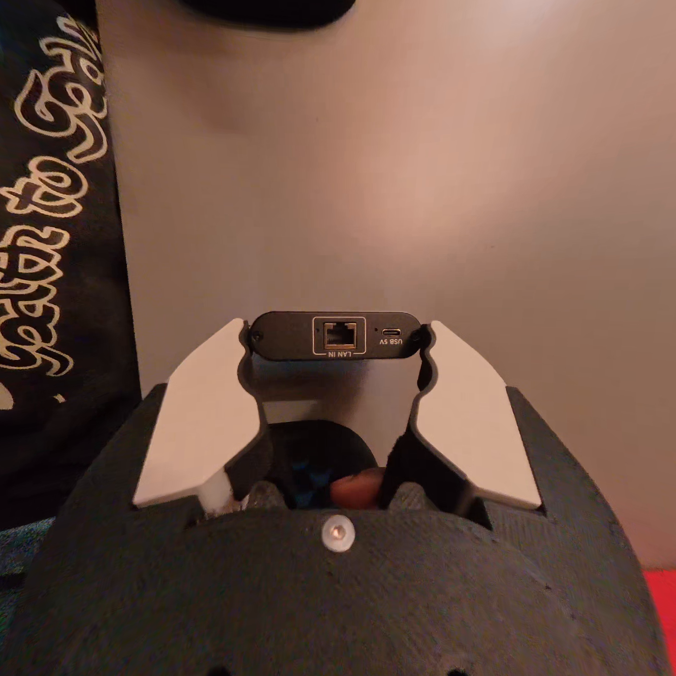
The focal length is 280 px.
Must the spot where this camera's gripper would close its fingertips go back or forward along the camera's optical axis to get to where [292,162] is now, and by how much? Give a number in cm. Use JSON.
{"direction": "forward", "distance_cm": 2.5}

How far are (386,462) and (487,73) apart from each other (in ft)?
0.871

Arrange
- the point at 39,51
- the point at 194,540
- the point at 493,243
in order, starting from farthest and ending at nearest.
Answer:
the point at 493,243 > the point at 39,51 > the point at 194,540

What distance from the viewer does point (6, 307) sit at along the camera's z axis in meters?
0.137

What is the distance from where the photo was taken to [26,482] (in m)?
0.186

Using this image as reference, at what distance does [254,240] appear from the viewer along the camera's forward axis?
0.168 metres

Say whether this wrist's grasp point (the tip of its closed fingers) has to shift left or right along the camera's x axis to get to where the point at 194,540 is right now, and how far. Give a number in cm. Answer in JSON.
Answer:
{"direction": "left", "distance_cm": 2.4}

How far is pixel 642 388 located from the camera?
0.717ft

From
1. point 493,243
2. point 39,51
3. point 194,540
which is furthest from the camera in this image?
point 493,243

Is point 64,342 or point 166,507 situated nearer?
point 166,507

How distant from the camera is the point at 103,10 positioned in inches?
5.90

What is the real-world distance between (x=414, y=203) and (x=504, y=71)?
0.360 feet

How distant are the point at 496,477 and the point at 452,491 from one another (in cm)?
1.0

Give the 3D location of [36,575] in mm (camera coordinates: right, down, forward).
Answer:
(-51, 40, 48)

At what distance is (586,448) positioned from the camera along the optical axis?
213 mm

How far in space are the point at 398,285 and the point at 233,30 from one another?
17.3 centimetres

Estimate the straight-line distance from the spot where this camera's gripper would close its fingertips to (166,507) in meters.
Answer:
0.103

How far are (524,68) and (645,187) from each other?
0.414ft

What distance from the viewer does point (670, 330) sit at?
0.221 meters

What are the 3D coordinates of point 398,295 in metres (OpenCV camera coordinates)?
(0.039, -0.028, 0.184)

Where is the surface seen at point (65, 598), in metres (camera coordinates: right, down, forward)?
(-0.043, 0.042, 0.045)

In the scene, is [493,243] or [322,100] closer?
[322,100]

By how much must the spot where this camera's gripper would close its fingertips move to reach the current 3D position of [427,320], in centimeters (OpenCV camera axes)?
(5.9, -0.3, 4.4)

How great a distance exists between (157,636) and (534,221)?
25.7cm

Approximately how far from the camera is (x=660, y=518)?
22.6 cm

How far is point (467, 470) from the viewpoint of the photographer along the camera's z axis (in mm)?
64
